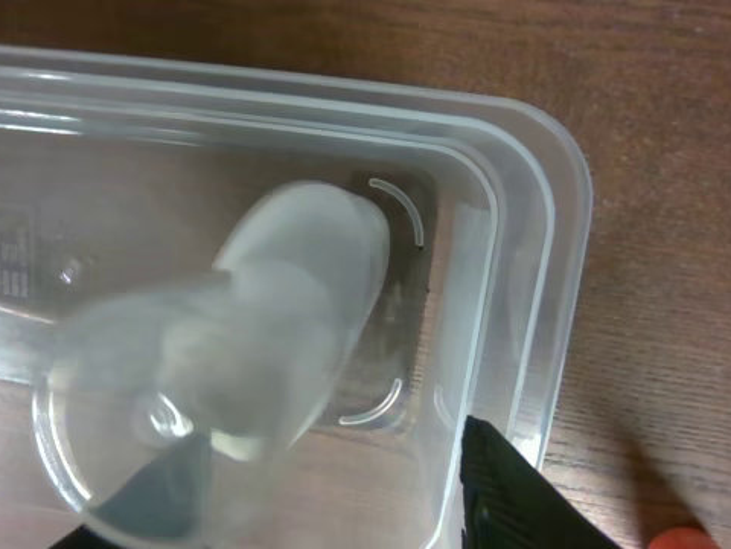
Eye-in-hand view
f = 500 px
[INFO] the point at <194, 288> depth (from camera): 19.7 cm
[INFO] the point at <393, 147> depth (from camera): 18.8 cm
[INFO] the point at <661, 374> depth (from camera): 20.5 cm
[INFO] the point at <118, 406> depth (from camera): 20.3 cm
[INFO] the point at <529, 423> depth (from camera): 20.9 cm
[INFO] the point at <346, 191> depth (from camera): 19.1 cm
